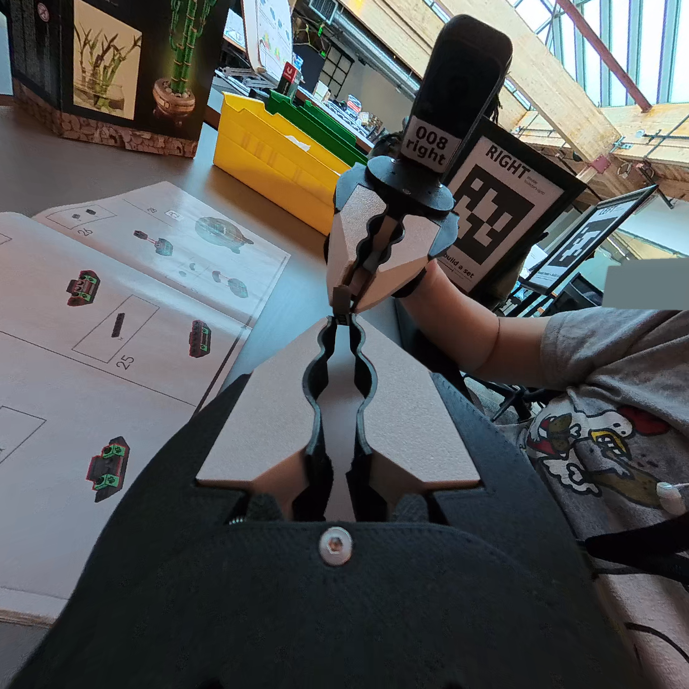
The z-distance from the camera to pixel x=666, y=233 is 186.3 inches.
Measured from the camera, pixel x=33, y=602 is 4.1 inches away.
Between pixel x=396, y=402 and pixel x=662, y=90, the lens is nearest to pixel x=396, y=402.
